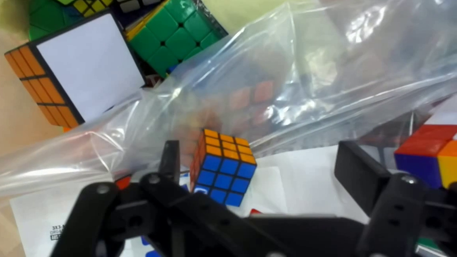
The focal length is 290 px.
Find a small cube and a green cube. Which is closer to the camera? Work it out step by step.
Small cube: at (223, 165), depth ≈ 15.3 cm
Green cube: at (162, 25), depth ≈ 20.9 cm
Depths: 15.3 < 20.9
Closer to the camera: small cube
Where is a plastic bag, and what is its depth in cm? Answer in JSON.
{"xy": [352, 58], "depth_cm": 17.8}
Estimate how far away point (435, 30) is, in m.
0.170
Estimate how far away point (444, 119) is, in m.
0.167
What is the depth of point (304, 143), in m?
0.185
